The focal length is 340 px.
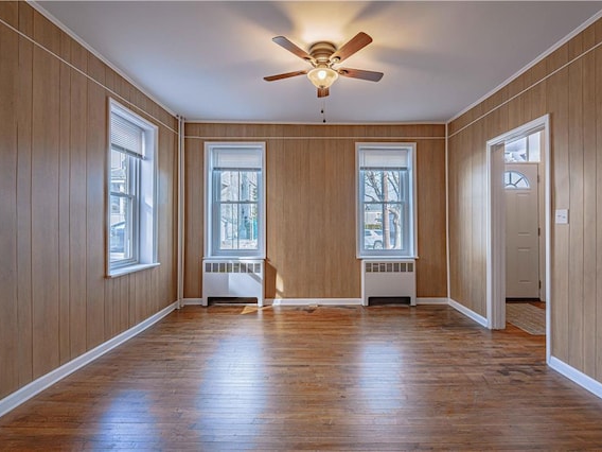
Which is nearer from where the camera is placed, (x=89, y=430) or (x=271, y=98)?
(x=89, y=430)

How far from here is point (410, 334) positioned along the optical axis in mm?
3685

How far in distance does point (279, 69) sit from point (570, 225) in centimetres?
290

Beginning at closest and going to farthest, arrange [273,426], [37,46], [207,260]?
1. [273,426]
2. [37,46]
3. [207,260]

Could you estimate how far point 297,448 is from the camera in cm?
186

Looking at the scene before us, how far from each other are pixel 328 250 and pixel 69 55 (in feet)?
12.0

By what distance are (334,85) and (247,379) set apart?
3.03 metres

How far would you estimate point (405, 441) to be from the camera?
74.3 inches

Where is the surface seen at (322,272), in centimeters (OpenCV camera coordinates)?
(34, 69, 509)

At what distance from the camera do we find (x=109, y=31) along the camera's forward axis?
275 centimetres

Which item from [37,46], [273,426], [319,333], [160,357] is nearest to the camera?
[273,426]

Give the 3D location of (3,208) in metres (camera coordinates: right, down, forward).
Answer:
(-1.87, -0.11, 2.21)

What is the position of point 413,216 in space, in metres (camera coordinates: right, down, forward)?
(1.72, -0.14, 5.08)

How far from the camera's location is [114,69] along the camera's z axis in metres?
3.40

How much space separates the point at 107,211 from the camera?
331 centimetres

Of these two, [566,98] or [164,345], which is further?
[164,345]

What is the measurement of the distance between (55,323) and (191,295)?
2511 millimetres

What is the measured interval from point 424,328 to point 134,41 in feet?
13.3

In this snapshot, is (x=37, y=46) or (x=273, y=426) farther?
(x=37, y=46)

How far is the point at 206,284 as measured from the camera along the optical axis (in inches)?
199

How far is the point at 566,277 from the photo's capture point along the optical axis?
2.65 m

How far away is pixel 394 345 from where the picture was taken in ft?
11.0

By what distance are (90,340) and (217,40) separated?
110 inches
